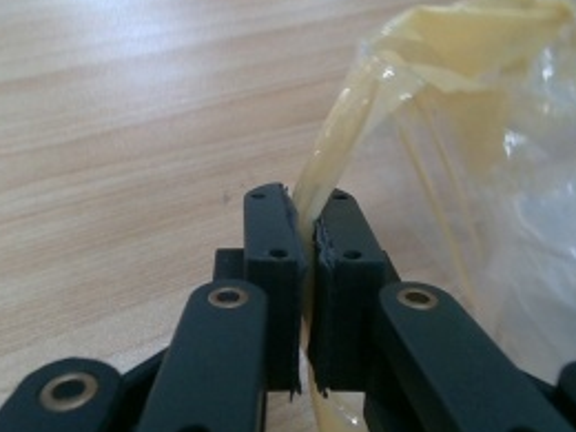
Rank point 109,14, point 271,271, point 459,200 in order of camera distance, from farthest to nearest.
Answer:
point 109,14, point 459,200, point 271,271

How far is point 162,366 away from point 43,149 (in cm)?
12.0

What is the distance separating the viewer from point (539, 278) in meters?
0.15

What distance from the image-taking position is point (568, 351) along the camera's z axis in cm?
13.4

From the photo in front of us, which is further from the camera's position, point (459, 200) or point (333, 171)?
point (459, 200)

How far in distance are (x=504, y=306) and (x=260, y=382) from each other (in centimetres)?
10.7

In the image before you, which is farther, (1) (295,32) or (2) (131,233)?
(1) (295,32)

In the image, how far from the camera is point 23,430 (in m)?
0.05

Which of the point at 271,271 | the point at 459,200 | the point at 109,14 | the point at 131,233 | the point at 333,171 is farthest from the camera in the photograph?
the point at 109,14

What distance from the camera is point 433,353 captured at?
0.214ft

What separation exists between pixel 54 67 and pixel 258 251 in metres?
0.14

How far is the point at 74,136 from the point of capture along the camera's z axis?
0.16 m

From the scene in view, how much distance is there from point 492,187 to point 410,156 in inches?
1.18

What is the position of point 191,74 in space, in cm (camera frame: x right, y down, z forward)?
(-3.7, -5.4, 18.5)

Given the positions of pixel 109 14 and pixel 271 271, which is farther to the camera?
pixel 109 14

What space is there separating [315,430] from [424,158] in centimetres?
10.4

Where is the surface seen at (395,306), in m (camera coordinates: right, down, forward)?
(0.017, 0.014, 0.076)

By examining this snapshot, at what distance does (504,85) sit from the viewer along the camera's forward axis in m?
0.18

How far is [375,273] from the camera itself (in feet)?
0.28

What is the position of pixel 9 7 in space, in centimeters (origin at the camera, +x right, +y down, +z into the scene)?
(-11.3, -8.5, 19.2)

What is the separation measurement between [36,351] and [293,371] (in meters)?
0.07

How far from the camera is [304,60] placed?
20.0 centimetres

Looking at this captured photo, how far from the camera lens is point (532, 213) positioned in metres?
0.17
